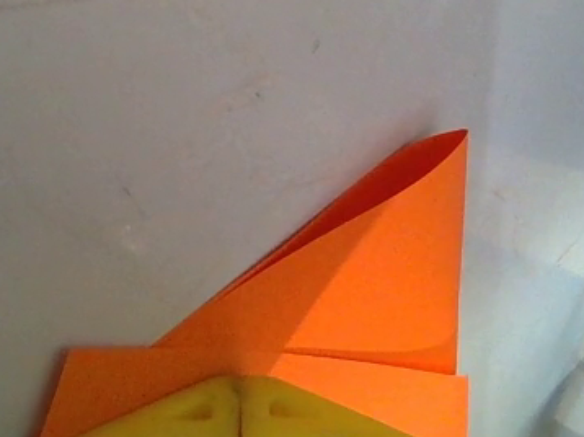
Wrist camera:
Query: What's the range from the camera to the spot at (x=188, y=43)? Give it in mm.
Result: roughly 67 mm
Query: I'd like to know the distance between the spot at (x=214, y=421) and the spot at (x=511, y=189). Give it in mm.
Result: roughly 97 mm
Query: What's the camera depth reading for the spot at (x=286, y=113)? Give it in mm.
Result: roughly 82 mm
Query: Depth of the spot at (x=327, y=203) from the viewer? Give it in mm.
Result: roughly 96 mm
Query: Distance, the spot at (x=455, y=233) to the spot at (x=327, y=203)? Give it in mm.
Result: roughly 37 mm
Query: Checking: how far is the spot at (x=511, y=189) from my camera right now? Give it in mm.
Result: roughly 149 mm
Query: How far is the spot at (x=455, y=233) from me, looking through this camera? Give it in mm.
Result: roughly 122 mm
